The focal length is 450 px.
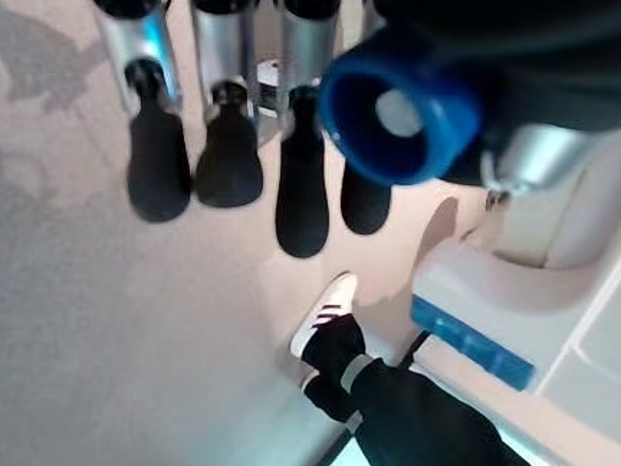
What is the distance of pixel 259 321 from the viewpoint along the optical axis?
994mm

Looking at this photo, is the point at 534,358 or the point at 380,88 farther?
the point at 534,358

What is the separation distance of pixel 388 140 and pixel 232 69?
0.06 meters

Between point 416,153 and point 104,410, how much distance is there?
0.85m

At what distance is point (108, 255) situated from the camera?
63.5cm

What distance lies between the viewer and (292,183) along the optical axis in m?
0.12

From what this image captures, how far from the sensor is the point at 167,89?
0.12 meters

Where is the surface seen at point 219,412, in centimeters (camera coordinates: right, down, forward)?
(-21.6, 42.5, 103.7)

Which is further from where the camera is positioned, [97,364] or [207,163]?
[97,364]

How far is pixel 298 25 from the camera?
0.11m

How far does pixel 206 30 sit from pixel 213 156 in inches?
1.24

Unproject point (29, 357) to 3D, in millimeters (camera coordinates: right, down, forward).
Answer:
(-402, 178, 617)

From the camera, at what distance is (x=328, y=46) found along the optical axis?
11.3 centimetres

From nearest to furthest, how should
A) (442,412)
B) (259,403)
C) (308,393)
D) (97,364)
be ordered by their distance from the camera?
(97,364), (442,412), (308,393), (259,403)

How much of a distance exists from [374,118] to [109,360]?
0.76 meters

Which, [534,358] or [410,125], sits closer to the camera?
[410,125]

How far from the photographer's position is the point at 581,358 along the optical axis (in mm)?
339

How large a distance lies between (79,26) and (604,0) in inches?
22.02

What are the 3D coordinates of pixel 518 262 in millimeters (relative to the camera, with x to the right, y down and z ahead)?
(175, 26, 392)

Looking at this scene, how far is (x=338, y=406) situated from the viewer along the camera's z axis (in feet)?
3.17

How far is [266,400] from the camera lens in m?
1.18

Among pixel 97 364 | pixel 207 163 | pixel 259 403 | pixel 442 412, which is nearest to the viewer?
pixel 207 163

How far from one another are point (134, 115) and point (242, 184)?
0.107ft
